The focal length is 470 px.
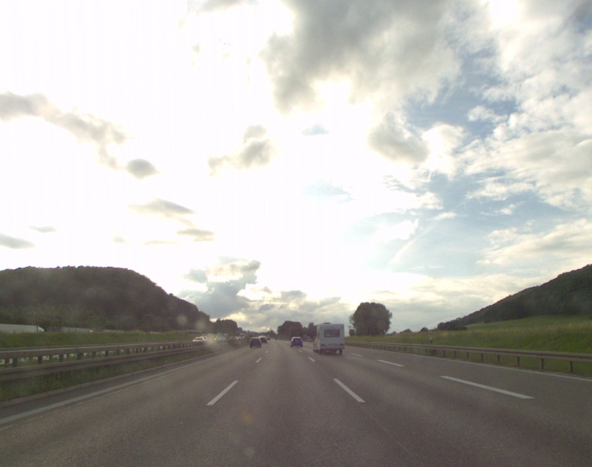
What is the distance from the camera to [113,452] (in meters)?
5.74

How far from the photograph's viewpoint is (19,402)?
1071cm

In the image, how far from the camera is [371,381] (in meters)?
14.7

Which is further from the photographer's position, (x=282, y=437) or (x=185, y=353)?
(x=185, y=353)

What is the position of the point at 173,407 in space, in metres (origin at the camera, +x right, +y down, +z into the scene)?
(-2.72, 3.74, 9.76)

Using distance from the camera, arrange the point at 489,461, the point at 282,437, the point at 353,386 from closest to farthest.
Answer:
the point at 489,461, the point at 282,437, the point at 353,386

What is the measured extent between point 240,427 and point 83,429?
272 cm

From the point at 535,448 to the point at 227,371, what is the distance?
52.3ft

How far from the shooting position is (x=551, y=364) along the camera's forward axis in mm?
21470

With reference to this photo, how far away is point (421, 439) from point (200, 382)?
1050 centimetres

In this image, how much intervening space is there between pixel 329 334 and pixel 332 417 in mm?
28736

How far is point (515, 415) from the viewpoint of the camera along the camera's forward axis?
809 cm

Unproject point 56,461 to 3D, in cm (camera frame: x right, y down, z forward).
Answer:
(-300, 277, 535)

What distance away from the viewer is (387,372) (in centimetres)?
1811

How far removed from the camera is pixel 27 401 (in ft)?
35.6

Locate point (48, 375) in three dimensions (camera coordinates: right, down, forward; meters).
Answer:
(-7.60, 4.25, 13.67)

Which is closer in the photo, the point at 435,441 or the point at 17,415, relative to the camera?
the point at 435,441

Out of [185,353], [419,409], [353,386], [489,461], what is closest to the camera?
[489,461]

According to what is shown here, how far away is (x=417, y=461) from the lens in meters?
5.18

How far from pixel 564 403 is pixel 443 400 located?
2379 mm

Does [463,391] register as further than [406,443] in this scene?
Yes

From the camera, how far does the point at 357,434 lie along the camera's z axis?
6.67 m

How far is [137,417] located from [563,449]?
7.08 meters
